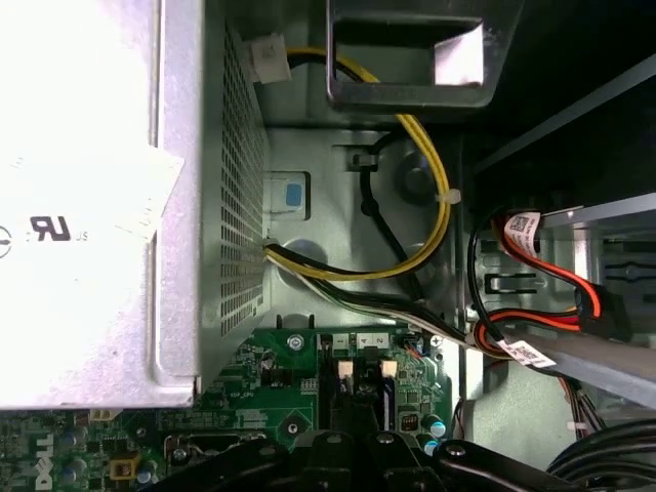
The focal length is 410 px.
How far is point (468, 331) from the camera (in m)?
0.22
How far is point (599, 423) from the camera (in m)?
0.17
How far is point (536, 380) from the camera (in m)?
0.23
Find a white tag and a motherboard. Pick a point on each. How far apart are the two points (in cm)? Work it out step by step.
White tag: at (520, 228), depth ~ 15.8 cm
Motherboard: at (285, 379), depth ~ 20.5 cm
Difference in the image plane ~ 12.2 cm
Depth difference = 20.5 - 15.8 = 4.7 cm
Distance = sqrt(difference in the image plane**2 + depth difference**2) = sqrt(12.2**2 + 4.7**2) = 13.1 cm
